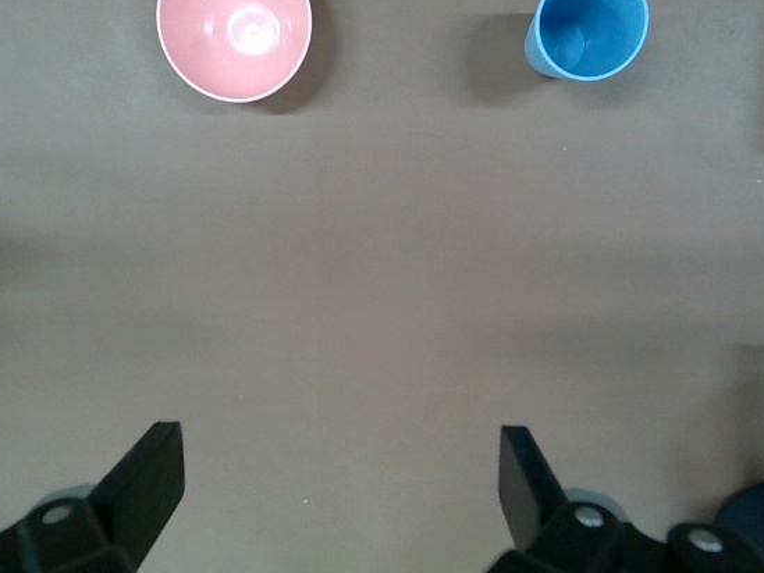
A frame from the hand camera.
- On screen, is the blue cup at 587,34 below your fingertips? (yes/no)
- no
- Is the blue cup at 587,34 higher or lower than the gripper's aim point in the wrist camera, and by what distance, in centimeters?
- up: 21cm
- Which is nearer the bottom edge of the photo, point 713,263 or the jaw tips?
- the jaw tips
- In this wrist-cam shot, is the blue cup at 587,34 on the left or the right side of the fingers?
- right
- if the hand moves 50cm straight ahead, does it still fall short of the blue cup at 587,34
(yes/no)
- no
